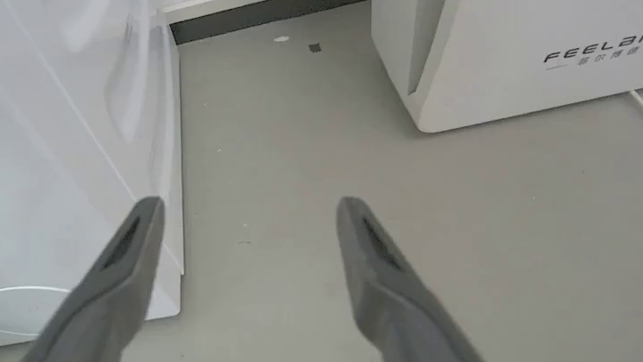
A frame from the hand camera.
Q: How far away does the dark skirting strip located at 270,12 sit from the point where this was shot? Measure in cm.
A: approximately 75.8 cm
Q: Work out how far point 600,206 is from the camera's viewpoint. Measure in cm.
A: approximately 49.3 cm
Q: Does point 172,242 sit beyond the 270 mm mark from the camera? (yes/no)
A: yes
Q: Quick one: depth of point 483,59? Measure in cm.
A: approximately 47.1 cm
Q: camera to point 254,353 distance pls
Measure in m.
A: approximately 0.416 m
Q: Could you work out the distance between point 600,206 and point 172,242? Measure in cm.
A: approximately 43.7 cm
